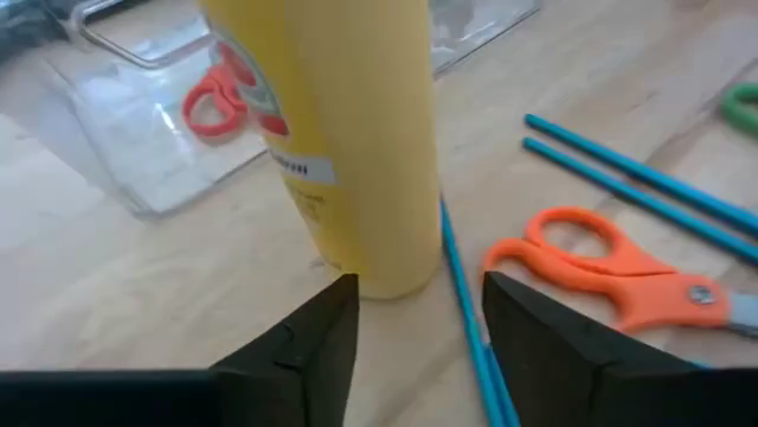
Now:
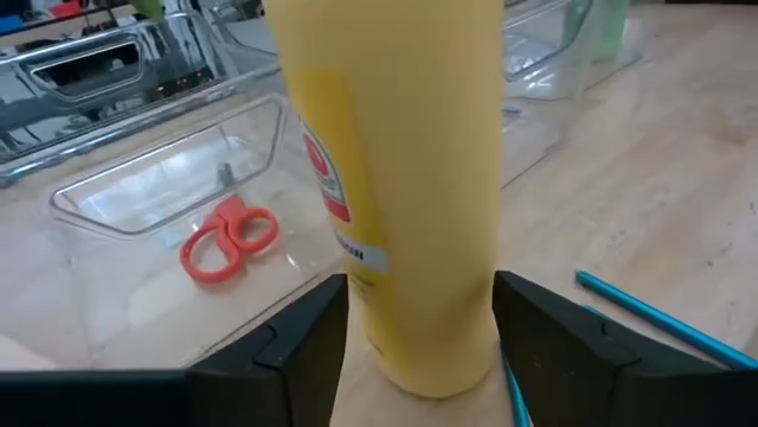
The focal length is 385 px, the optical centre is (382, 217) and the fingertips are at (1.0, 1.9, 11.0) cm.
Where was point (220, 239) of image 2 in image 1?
[217, 100]
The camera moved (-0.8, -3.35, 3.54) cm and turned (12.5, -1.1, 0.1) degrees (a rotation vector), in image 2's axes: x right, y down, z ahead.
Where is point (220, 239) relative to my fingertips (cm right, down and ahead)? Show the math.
Same point in image 1: (217, 100)
Lens distortion: small
Corrected for the turn = (217, 100) rotated by (-12.5, 1.1, -0.1) degrees = (232, 188)
Disparity in y = 188 − 239 = -51 px
Pixels from centre = 188 − 217 = -29 px
Depth = (focal length × move down − pixels from centre × move ahead) / disparity = (385 × (-3.35) − (-29) × 3.54) / (-51) = (-1289.75 − (-102.66)) / (-51) = -1187.09 / (-51) = 23.3 cm
Right of the camera = (x − centre x) × depth / focal length = (220 − 382) × 23.3 / 385 = -9.8 cm
Down from the camera = (y − centre y) × depth / focal length = (239 − 217) × 23.3 / 385 = 1.3 cm
Offset = (right, down, depth) − fingertips = (-9.8, 1.3, 23.3) − (1.0, 1.9, 11.0) = (-10.8, -0.6, 12.3) cm
Between the fingers? no
